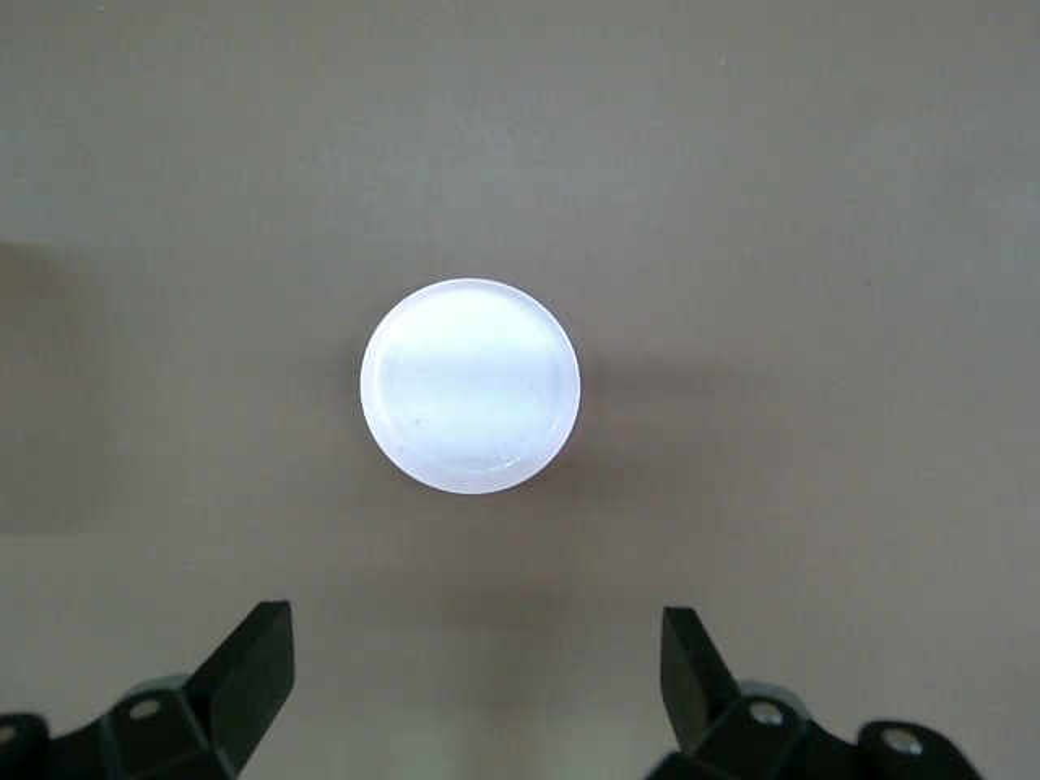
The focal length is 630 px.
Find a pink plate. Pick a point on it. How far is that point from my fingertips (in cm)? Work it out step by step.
Where the fingertips would meet: at (482, 621), depth ≈ 16.4 cm
Pink plate: at (468, 385), depth ≈ 54.2 cm
Forward = object depth - fingertip depth = 54.2 - 16.4 = 37.8 cm
Right of the fingertips ≈ -3.7 cm
Down from the fingertips ≈ -6.6 cm
Distance = sqrt(forward^2 + right^2 + down^2) = sqrt(37.8^2 + (-3.7)^2 + (-6.6)^2) = 38.5 cm
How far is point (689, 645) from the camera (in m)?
0.13
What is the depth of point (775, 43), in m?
0.49
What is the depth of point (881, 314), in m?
0.54
